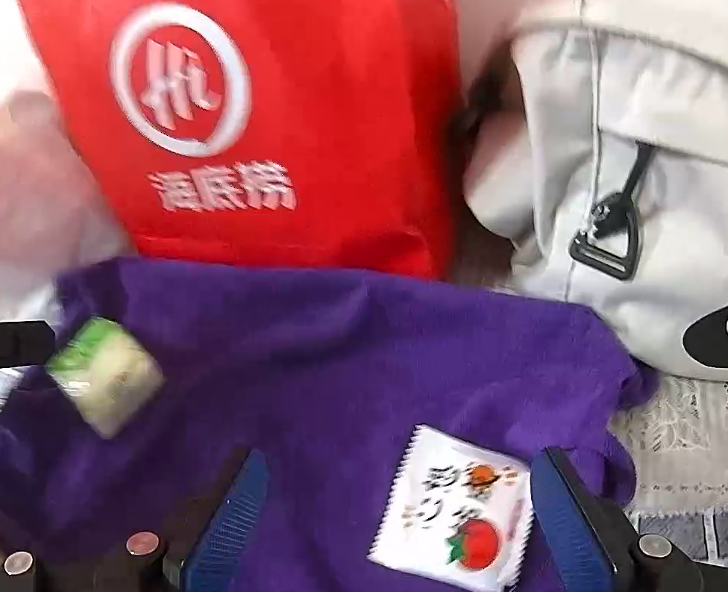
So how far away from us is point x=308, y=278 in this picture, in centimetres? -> 25.5
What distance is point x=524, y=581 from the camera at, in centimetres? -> 14.3
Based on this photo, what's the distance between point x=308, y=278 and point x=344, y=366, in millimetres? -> 53
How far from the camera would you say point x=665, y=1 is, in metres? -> 0.193
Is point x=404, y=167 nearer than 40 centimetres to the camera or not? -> yes
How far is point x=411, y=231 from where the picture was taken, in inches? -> 9.0
